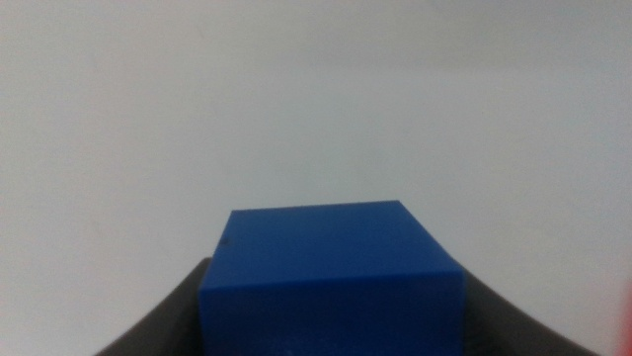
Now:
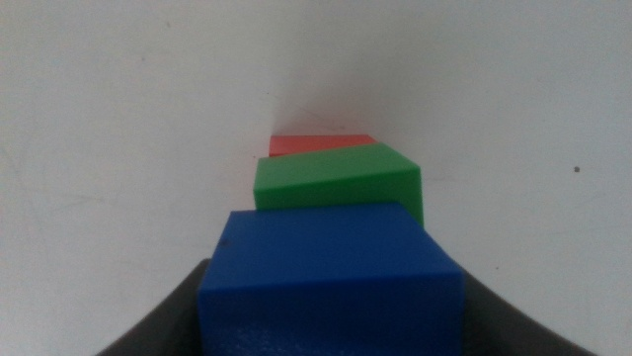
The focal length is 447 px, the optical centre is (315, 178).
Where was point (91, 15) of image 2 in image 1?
[538, 208]
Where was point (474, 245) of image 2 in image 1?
out of view
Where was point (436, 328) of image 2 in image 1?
on the gripper
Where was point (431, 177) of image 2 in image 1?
out of view
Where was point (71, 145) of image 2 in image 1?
hidden
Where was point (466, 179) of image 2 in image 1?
out of view
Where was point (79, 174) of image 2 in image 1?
hidden
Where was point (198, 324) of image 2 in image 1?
on the gripper
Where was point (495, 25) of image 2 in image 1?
out of view
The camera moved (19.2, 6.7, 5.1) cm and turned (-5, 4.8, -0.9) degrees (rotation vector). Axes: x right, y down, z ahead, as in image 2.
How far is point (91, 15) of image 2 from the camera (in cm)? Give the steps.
Same point in image 1: (538, 208)
Lens distortion: small
Corrected for the turn = (538, 208) rotated by (5, -4.8, 0.9) degrees = (492, 172)
Disparity in x = 492 − 91 = 401 px
Pixels from centre = 492 − 315 = 177 px
Depth = (focal length × move right − pixels from centre × move ahead) ÷ disparity = (447 × 19.2 − 177 × 5.1) ÷ 401 = (8582.4 − 902.7) ÷ 401 = 7679.7 ÷ 401 = 19.2 cm
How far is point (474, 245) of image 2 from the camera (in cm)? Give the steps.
Same point in image 1: out of view, so can't triangulate
Depth ≈ 24.9 cm
